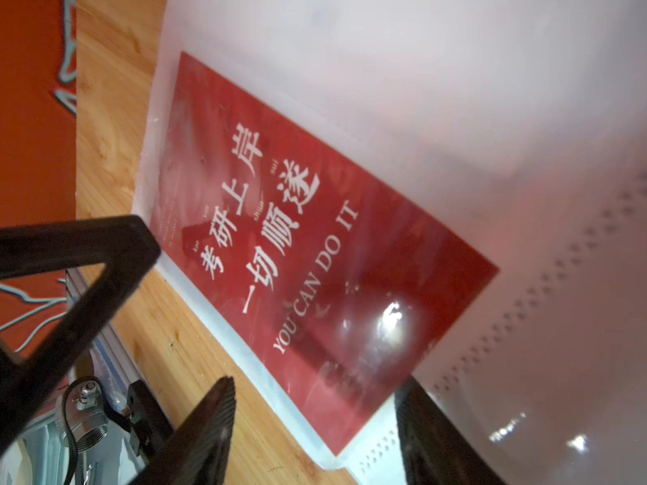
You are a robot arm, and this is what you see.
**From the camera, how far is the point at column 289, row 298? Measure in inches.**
Estimated at 4.8in.

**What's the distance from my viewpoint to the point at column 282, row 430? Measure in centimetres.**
It's about 15.8cm away.

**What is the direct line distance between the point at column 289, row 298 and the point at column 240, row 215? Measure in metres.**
Roughly 0.044m.

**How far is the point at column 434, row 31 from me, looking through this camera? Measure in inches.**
The camera is 2.9in from the point at column 434, row 31.

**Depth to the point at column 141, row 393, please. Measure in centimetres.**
Maybe 26.0cm.

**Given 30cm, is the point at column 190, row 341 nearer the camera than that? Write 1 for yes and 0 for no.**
1

